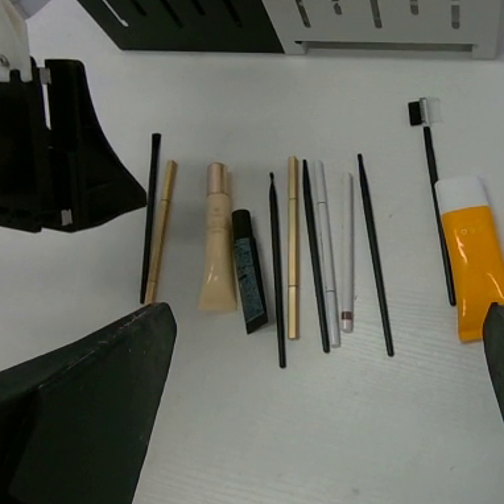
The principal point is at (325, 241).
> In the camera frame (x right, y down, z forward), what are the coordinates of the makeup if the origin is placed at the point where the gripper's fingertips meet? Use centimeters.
(-3.6, -0.7, 25.8)
